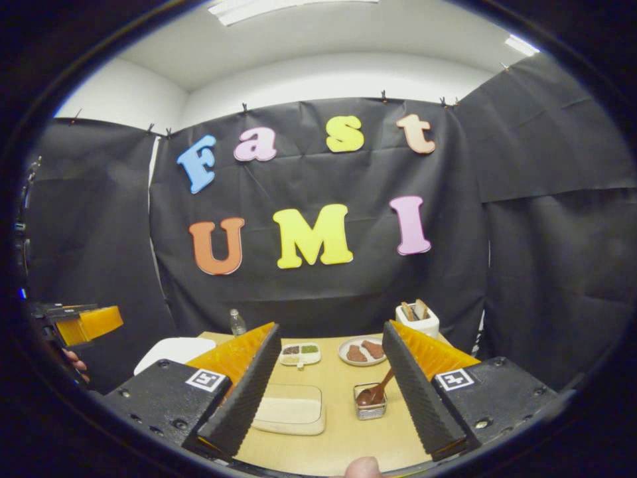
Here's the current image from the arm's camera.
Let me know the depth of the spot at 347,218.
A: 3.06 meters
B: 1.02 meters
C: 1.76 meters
B: 1.02 meters
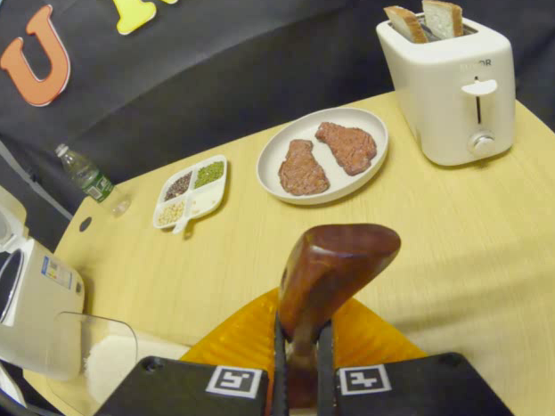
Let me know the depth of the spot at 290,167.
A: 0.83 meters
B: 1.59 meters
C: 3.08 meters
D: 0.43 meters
D: 0.43 meters
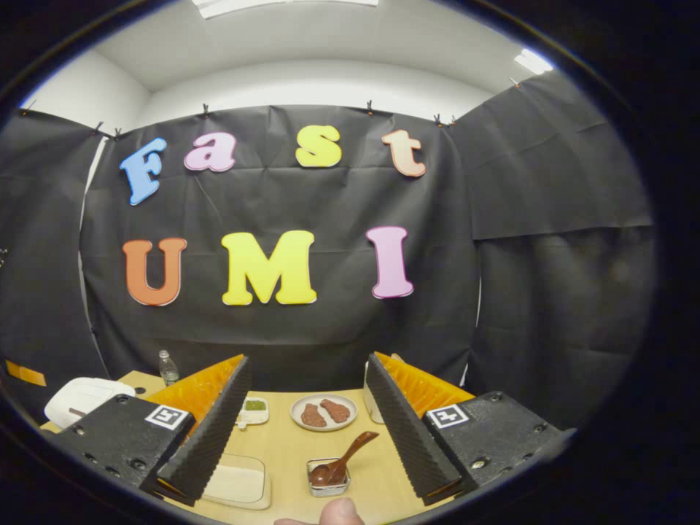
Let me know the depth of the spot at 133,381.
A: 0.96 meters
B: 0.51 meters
B: 0.51 meters
